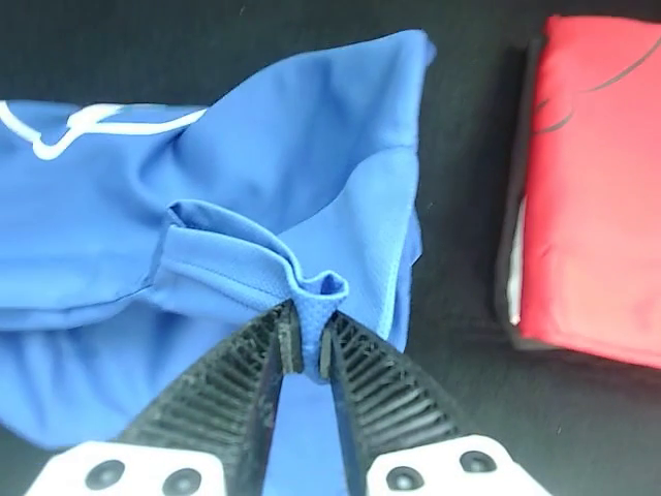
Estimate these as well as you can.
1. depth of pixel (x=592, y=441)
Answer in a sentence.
Pixel (x=592, y=441) sits about 26.4 centimetres away.
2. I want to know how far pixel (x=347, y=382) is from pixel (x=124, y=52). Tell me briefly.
Roughly 23.0 centimetres in a straight line.
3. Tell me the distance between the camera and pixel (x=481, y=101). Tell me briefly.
Somewhere near 25.0 centimetres.
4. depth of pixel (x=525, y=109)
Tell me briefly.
Roughly 24.3 centimetres.
